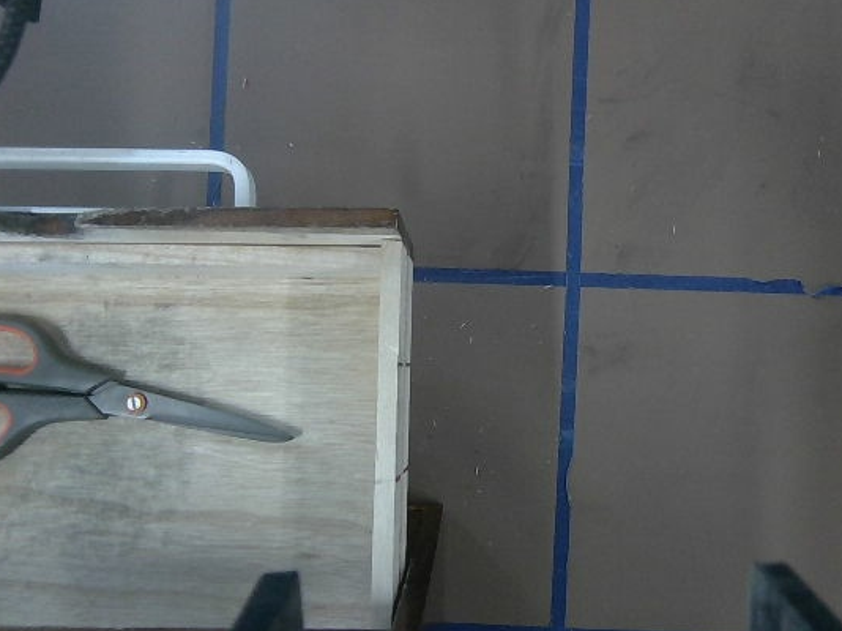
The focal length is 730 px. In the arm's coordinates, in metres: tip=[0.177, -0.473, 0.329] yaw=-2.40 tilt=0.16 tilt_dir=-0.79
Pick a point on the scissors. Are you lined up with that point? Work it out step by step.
Scissors: pixel (29, 380)
Going straight down, the gripper lands at: (493, 435)
Offset right in the image ≈ -0.229 m
Offset up in the image ≈ 0.047 m
Image right, in the arm's axes = (cos(yaw), sin(yaw)) = (cos(-2.40), sin(-2.40)) = (-0.737, -0.675)
Image up, in the arm's axes = (-sin(yaw), cos(yaw)) = (0.675, -0.737)
Move = offset right × image right + offset up × image up = -0.229 × (-0.737, -0.675) + 0.047 × (0.675, -0.737) = (0.200, 0.120) m
New position = tip + move = (0.177, -0.473) + (0.200, 0.120) = (0.377, -0.353) m
Distance to move = √(0.200² + 0.120²) = 0.233 m
Lined up (within 0.02 m)? 0.233 ≥ 0.02, so no
